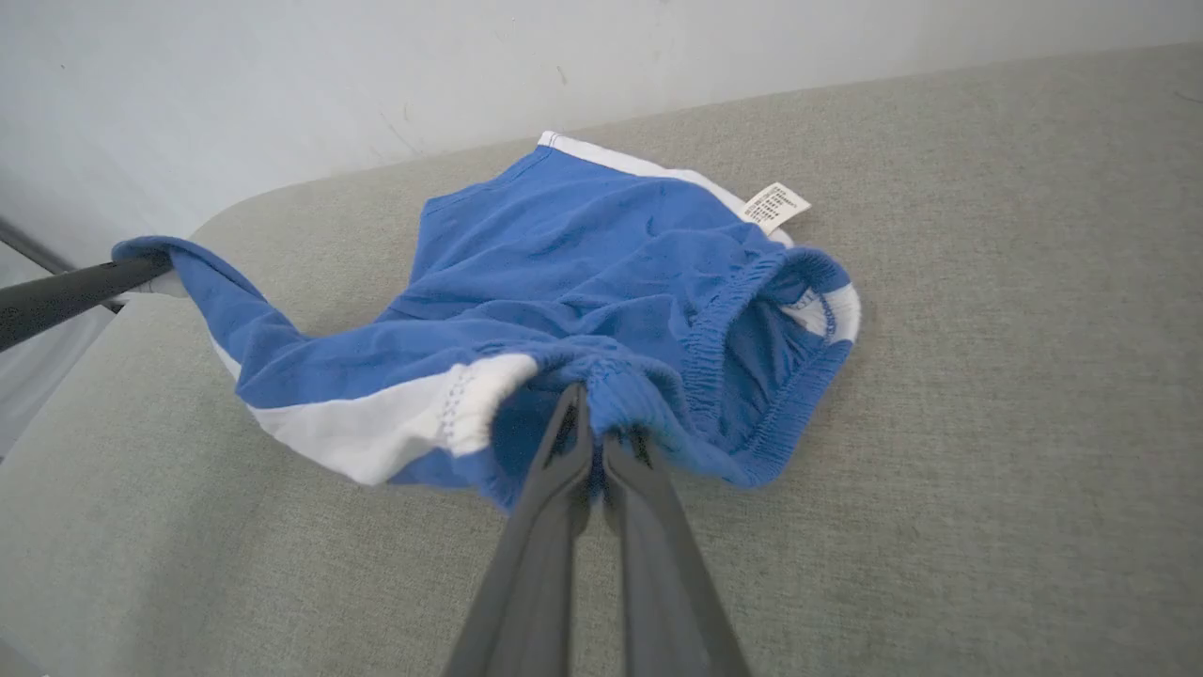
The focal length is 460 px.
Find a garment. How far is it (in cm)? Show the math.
Location: (595, 278)
Edge pixels: (215, 348), (854, 291)
Span in the image = √((854 - 215)² + (348 - 291)²) = 642 px
Physical span ≈ 29.0 cm
Depth = focal length · physical span / span in the image = 460 · 29.0 / 642 = 20.8 cm
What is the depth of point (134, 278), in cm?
23.0
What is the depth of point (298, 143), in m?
0.66
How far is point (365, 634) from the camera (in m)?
0.20
